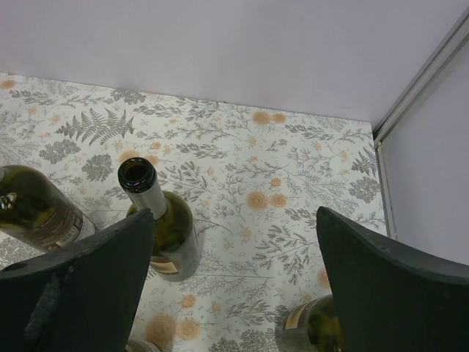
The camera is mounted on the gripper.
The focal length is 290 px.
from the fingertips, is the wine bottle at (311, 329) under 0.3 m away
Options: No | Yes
Yes
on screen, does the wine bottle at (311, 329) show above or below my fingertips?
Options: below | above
below
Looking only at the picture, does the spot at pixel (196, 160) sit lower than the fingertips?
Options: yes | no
no
